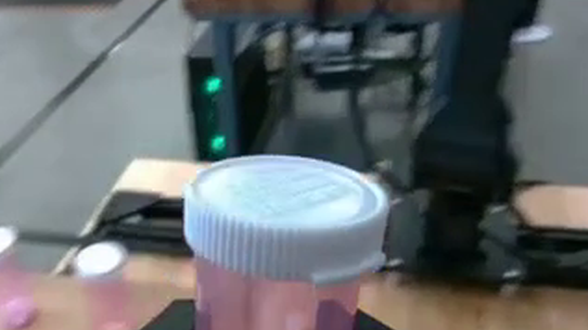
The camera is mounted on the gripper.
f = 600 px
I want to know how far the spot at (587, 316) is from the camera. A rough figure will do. Its depth is about 22 inches.
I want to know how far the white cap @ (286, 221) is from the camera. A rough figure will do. Its depth is about 3 inches.
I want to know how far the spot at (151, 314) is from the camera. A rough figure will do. Its depth is about 14 inches.
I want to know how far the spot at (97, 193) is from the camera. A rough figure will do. Its depth is about 87 inches.
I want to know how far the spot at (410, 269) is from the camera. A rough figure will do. Its depth is about 23 inches.
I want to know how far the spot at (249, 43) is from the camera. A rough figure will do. Its depth is about 74 inches.
